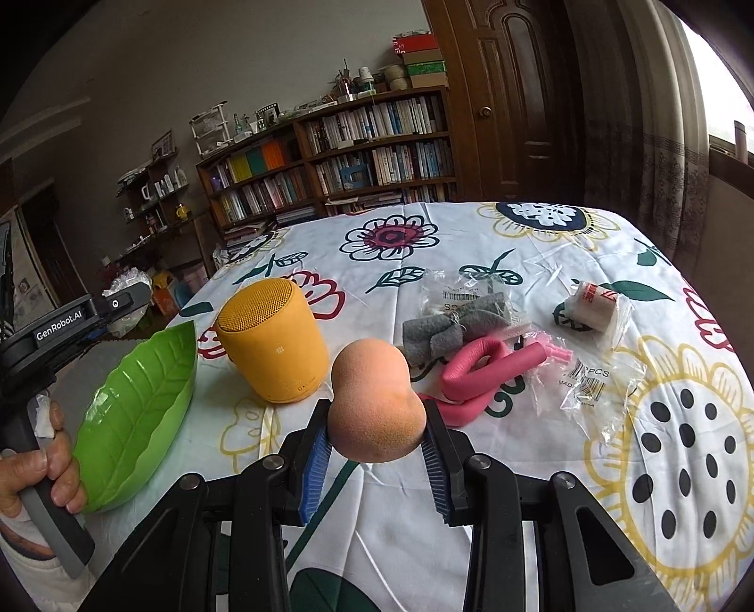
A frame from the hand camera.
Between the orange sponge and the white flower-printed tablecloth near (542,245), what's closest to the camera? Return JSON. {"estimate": "orange sponge"}
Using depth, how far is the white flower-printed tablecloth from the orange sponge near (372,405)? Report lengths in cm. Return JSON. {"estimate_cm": 33.9}
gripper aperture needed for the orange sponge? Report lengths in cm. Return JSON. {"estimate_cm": 3.3}
